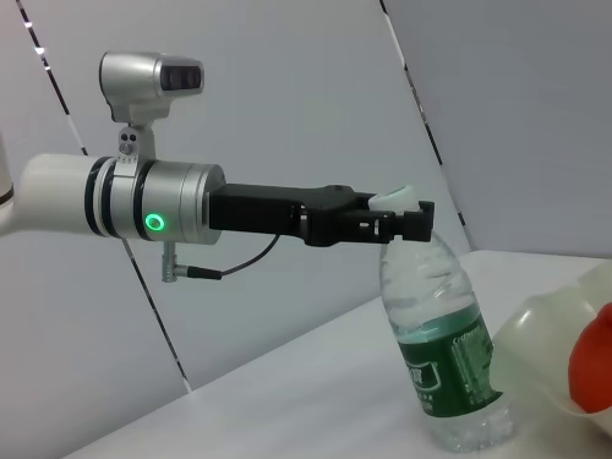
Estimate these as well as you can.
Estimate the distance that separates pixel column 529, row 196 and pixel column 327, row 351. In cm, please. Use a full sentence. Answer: The distance from pixel column 529, row 196 to pixel column 327, row 351 is 28.1 cm.
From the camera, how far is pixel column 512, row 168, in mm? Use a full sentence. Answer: Measured from the camera, pixel column 512, row 168 is 826 mm away.
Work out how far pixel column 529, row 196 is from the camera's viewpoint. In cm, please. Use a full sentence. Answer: The range from the camera to pixel column 529, row 196 is 81.9 cm.
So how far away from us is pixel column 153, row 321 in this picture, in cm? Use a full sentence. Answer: In this image, the depth of pixel column 153, row 321 is roughly 87.2 cm.
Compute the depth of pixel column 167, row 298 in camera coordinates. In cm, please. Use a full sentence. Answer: Looking through the camera, pixel column 167, row 298 is about 87.5 cm away.
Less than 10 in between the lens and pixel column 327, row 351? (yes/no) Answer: no
